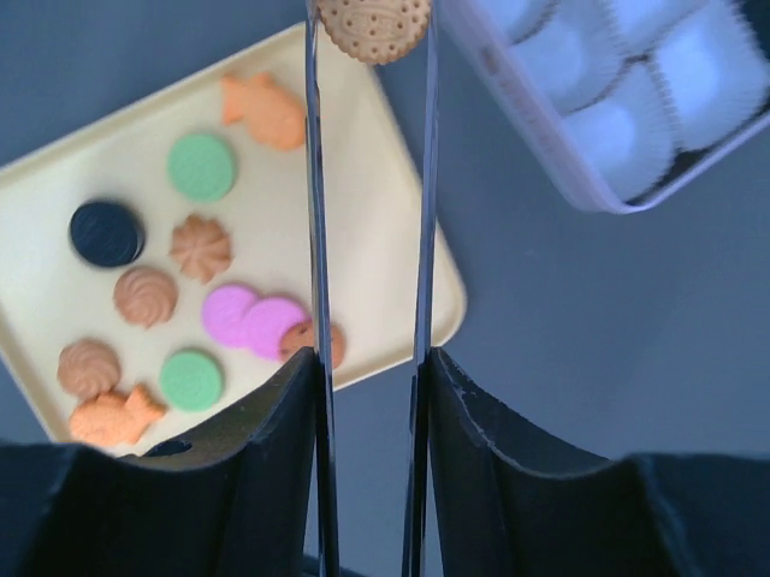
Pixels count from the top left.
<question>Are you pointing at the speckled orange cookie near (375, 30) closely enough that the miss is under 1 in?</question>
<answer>No</answer>
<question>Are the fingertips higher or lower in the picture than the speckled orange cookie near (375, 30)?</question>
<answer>Lower</answer>
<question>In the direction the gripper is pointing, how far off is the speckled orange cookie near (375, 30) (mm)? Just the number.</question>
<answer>128</answer>
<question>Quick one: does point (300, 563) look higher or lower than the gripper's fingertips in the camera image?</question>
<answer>Lower</answer>
